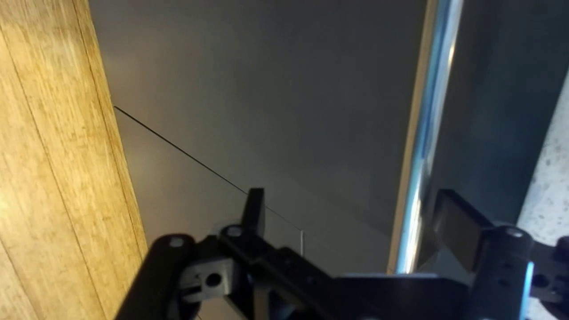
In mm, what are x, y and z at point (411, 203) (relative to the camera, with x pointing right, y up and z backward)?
(62, -21, -162)

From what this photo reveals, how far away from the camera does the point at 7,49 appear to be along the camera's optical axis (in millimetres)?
661

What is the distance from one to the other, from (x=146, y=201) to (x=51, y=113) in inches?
11.42

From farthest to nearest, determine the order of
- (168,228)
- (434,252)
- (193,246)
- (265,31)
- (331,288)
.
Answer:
(168,228) → (265,31) → (434,252) → (193,246) → (331,288)

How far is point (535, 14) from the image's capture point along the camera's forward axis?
5.07 inches

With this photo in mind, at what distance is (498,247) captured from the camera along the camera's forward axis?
10.0 cm

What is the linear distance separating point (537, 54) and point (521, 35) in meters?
0.010

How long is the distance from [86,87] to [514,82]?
85.9cm

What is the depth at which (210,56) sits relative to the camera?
339 millimetres

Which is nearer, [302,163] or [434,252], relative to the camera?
[434,252]

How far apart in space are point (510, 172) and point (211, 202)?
0.369m

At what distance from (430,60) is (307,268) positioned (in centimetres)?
9.9

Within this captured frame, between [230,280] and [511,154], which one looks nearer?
[230,280]

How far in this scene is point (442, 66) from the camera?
134 millimetres

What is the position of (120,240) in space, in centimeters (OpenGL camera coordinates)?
(-47.6, -22.7, -93.4)

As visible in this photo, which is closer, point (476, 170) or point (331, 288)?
point (331, 288)

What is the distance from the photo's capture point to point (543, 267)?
111mm

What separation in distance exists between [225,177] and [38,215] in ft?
2.163

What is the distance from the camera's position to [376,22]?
0.184 meters

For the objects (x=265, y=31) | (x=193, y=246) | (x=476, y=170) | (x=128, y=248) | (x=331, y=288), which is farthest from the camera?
(x=128, y=248)

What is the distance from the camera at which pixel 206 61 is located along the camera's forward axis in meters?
0.347

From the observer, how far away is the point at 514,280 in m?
0.084

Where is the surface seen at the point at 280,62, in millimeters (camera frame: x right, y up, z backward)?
(-5, 78, -258)
